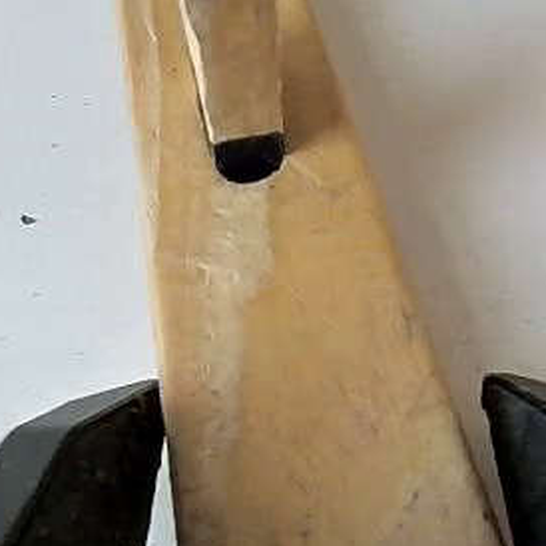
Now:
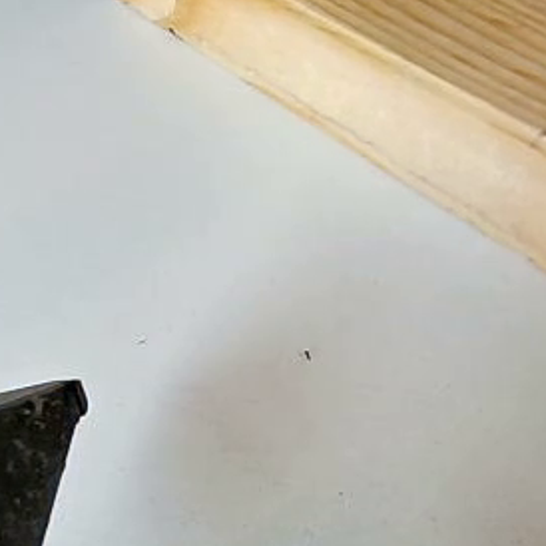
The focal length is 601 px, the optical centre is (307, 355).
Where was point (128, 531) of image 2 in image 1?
out of view
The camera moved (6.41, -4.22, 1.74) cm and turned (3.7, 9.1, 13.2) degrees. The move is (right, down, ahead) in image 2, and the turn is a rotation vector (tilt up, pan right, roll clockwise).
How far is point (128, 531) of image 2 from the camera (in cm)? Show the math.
In image 1: out of view, so can't triangulate
Depth by eye ≈ 10.7 cm
